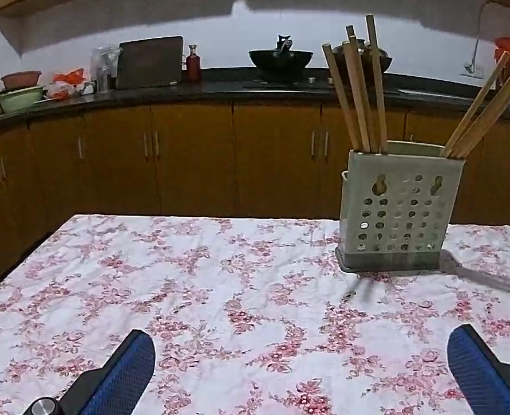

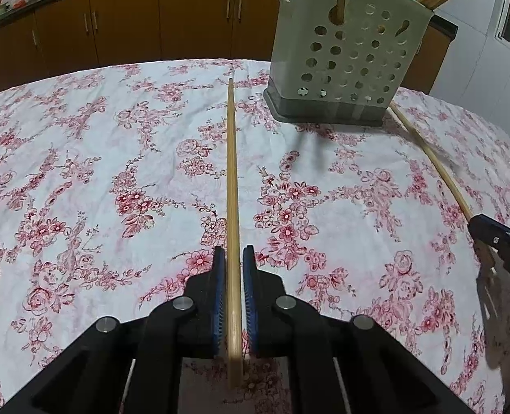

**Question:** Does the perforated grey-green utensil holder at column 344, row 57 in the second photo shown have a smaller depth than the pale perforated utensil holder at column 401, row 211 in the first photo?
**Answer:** yes

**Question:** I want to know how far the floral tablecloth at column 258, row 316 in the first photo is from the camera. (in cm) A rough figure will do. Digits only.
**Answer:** 34

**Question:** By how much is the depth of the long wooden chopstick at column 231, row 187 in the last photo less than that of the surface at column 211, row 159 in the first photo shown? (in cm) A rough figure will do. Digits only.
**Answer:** 146

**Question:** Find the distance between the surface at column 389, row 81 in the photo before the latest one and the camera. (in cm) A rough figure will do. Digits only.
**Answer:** 191

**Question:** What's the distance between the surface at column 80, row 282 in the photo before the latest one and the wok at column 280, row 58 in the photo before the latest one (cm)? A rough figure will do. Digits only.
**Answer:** 146

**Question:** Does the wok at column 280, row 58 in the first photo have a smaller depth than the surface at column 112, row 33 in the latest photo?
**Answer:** no

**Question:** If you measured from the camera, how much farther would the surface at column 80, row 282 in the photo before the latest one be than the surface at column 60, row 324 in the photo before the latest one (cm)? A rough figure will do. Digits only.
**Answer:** 7

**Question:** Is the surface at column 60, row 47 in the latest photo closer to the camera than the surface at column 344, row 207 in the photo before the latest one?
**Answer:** no

